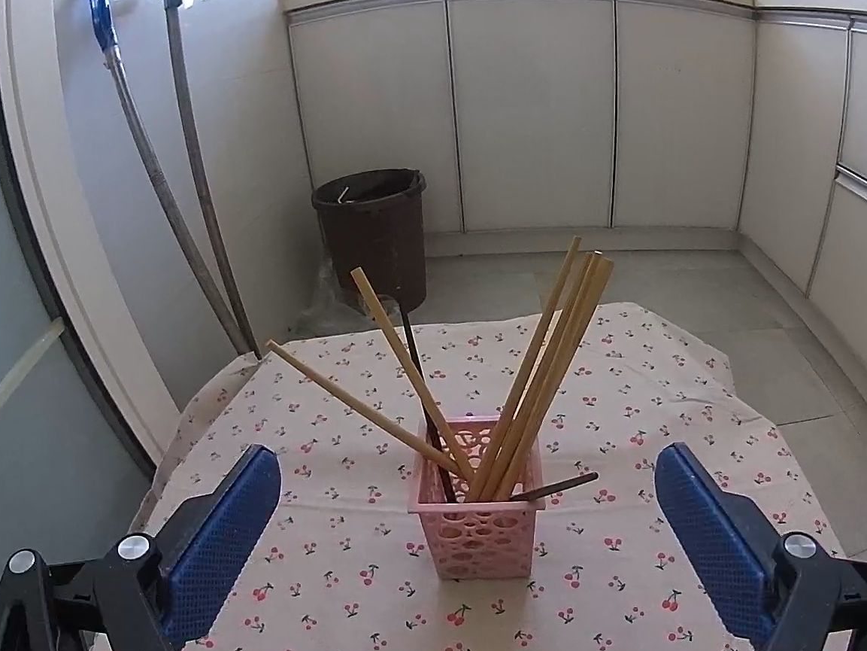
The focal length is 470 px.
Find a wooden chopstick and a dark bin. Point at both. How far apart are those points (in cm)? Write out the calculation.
Wooden chopstick: pixel (367, 293), depth ≈ 28.5 cm
Dark bin: pixel (371, 215), depth ≈ 91.6 cm
Gap across the image ≈ 24.1 cm
Depth gap = 91.6 - 28.5 = 63.1 cm
Total distance = √(gap across the image² + depth gap²) = √(24.1² + 63.1²) = 67.5 cm
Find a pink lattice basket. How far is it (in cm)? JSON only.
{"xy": [484, 541], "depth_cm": 26.8}
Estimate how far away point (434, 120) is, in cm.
107.0
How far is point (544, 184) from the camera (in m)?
1.158
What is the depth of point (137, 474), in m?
0.389
